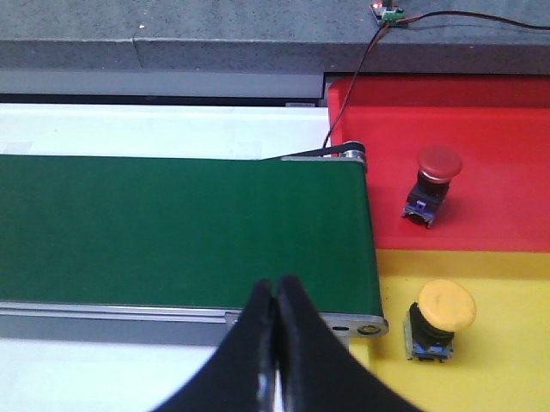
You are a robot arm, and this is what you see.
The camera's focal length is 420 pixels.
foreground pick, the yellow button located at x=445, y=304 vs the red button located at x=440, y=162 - the yellow button
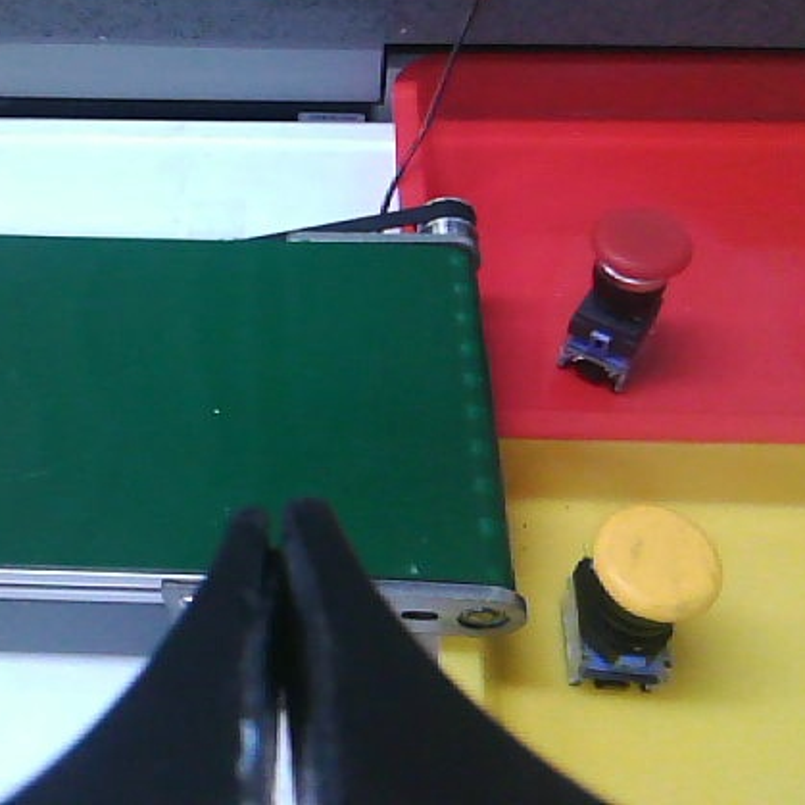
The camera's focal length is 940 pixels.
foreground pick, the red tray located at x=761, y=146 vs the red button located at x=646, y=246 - the red button
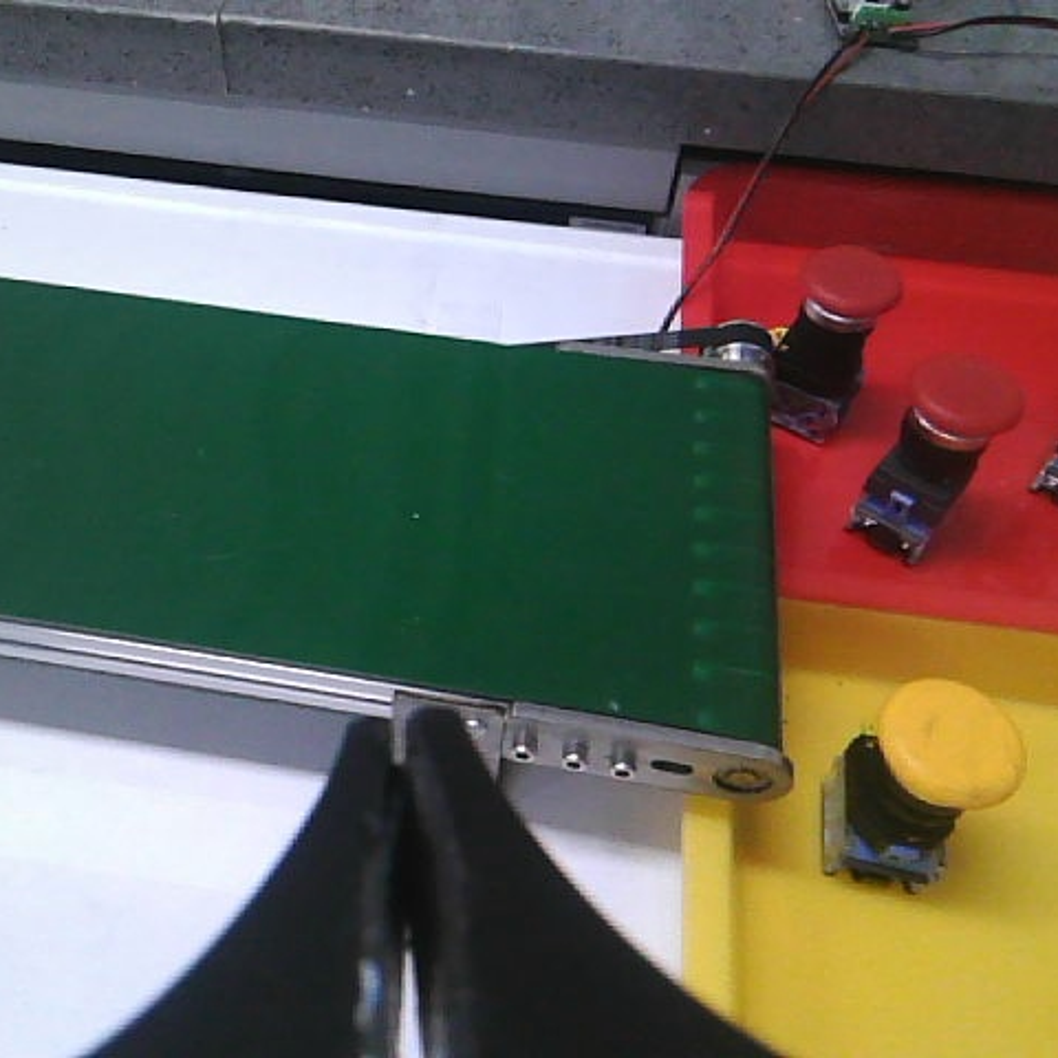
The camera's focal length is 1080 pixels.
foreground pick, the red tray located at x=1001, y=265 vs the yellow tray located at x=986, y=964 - the yellow tray
